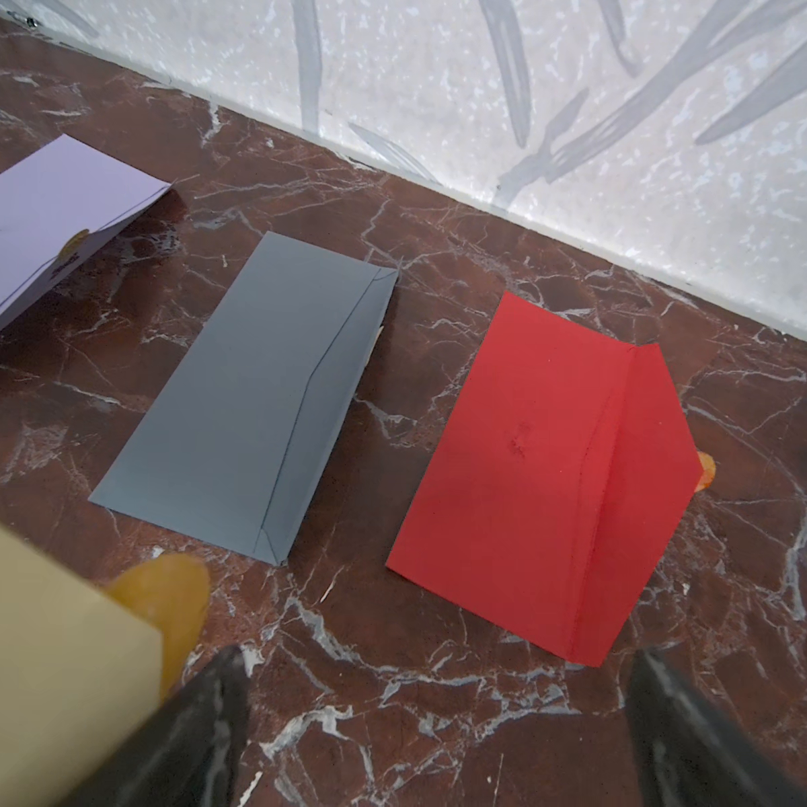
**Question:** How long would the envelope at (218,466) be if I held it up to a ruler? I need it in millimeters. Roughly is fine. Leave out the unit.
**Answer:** 216

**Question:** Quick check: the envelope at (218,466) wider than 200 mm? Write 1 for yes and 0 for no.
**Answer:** 0

